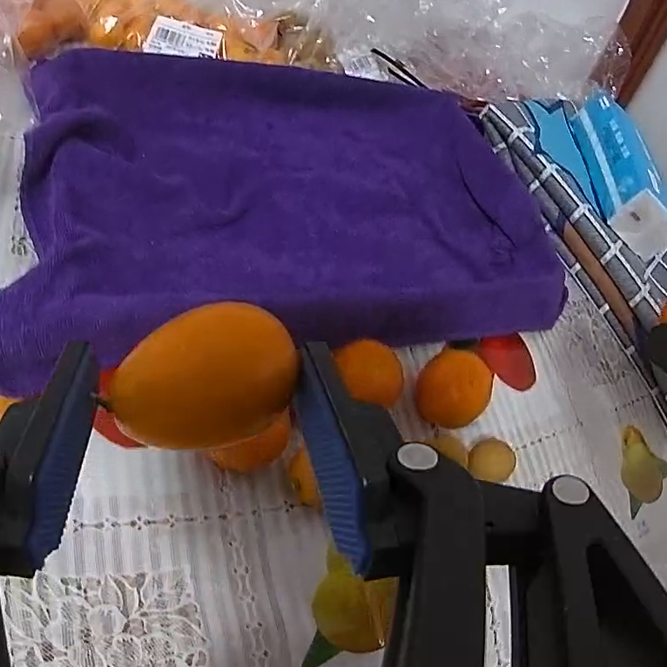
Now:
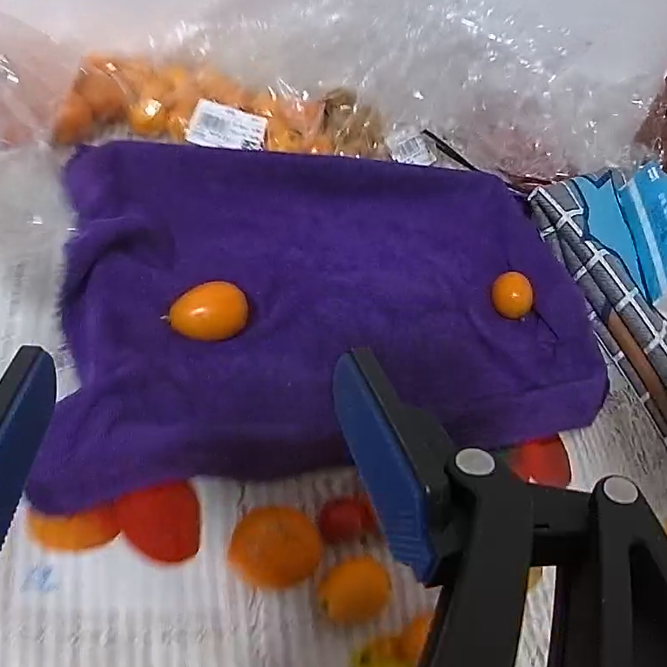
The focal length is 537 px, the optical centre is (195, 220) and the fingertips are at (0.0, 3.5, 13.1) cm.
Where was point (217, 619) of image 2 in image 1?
[186, 504]
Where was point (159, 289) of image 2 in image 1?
[119, 176]
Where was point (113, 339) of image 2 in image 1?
[74, 214]
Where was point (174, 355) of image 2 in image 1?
[134, 236]
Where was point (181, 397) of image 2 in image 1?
[141, 274]
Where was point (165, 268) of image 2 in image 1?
[124, 160]
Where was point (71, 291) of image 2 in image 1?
[32, 177]
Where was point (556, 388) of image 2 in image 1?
[515, 282]
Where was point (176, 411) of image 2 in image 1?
[136, 286]
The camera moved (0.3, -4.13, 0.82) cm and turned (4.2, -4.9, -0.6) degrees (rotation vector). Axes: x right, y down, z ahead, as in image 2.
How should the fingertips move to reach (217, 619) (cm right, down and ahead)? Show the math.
Match in image 1: (186, 504)
Lens distortion: too large to triangulate
Depth ≈ 19.4 cm
Right of the camera ≈ 1.0 cm
Down from the camera ≈ 18.1 cm
From the fingertips = (right, down, depth) - fingertips = (1.0, 18.1, 19.4) - (0.0, 3.5, 13.1) = (1.0, 14.6, 6.3) cm
Is that point where the fingertips would close? no
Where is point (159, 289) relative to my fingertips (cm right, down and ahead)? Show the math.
Match in image 1: (119, 176)
Lens distortion: small
Without the rotation = (119, 176) rotated by (-4.2, 4.9, 0.6) degrees = (166, 215)
Parallax in y = 215 - 289 = -74 px
Pixels from centre = 215 - 220 = -5 px
Depth = (focal length · move down - pixels from centre · move ahead) / parallax = (537 · (-4.13) - (-5) · 0.82) / (-74) = (-2217.81 - (-4.1)) / (-74) = -2213.71 / (-74) = 29.9 cm
Right of the camera = (x - centre x) · depth / focal length = (159 - 195) · 29.9 / 537 = -2.0 cm
Down from the camera = (y - centre y) · depth / focal length = (289 - 220) · 29.9 / 537 = 3.8 cm
From the fingertips = (right, down, depth) - fingertips = (-2.0, 3.8, 29.9) - (0.0, 3.5, 13.1) = (-2.0, 0.3, 16.8) cm
Is that point where the fingertips would close? no
